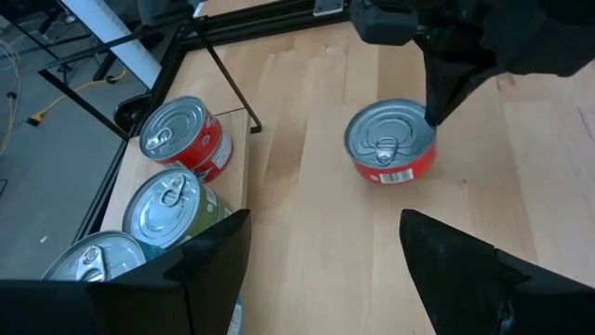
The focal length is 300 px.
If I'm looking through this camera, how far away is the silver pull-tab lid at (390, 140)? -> 28 cm, roughly.
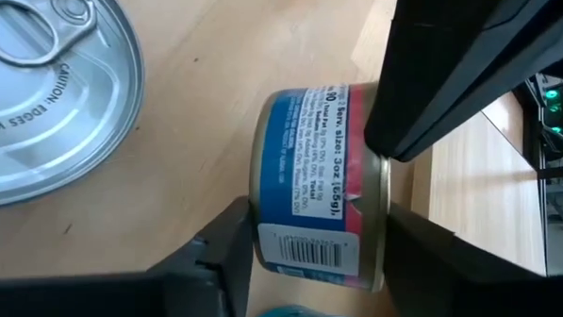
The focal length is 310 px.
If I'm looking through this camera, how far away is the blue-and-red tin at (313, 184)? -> 9 cm, roughly.
